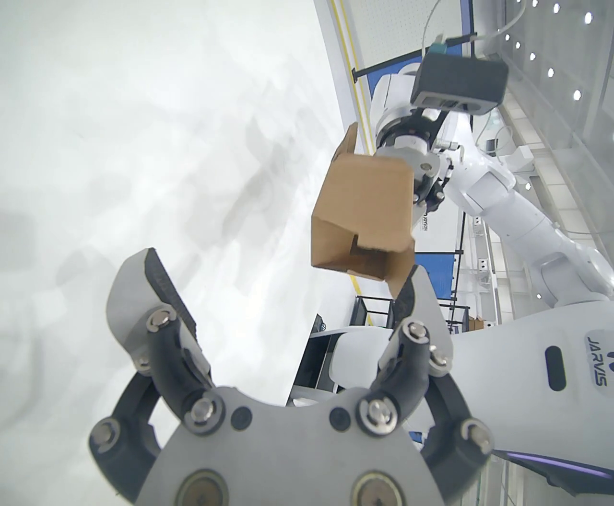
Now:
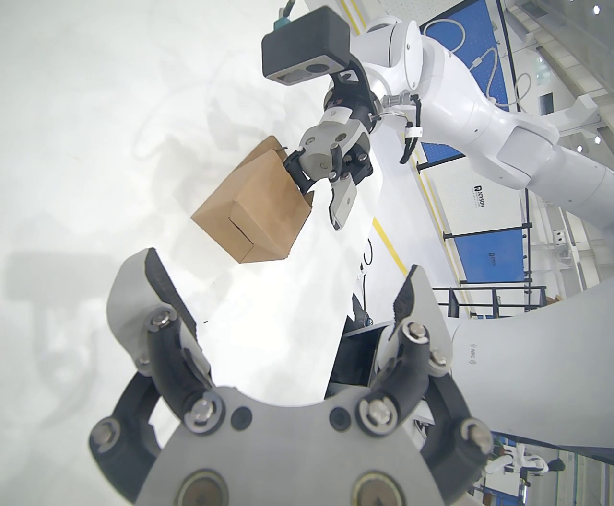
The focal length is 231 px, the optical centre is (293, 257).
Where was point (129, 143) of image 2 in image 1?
[138, 129]
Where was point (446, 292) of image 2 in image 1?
[386, 303]
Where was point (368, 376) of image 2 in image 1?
[316, 378]
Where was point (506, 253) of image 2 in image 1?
[438, 273]
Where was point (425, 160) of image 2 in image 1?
hidden
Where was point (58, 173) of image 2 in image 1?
[57, 152]
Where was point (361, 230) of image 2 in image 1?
hidden
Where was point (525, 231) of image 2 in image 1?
[456, 256]
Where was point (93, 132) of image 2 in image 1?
[101, 110]
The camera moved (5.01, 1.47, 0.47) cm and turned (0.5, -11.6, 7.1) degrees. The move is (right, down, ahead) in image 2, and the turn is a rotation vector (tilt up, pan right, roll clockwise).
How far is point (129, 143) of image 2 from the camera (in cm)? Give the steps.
In image 1: (138, 129)
Lens distortion: too large to triangulate
Depth by eye ~ 20.6 cm
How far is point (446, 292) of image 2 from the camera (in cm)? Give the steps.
In image 1: (386, 303)
Lens distortion: small
Corrected for the turn = (386, 303) rotated by (-0.5, 11.6, -7.1) degrees = (452, 294)
Disparity in x = 452 - 446 = 6 px, too small to triangulate
Depth by eye ~ 263.6 cm
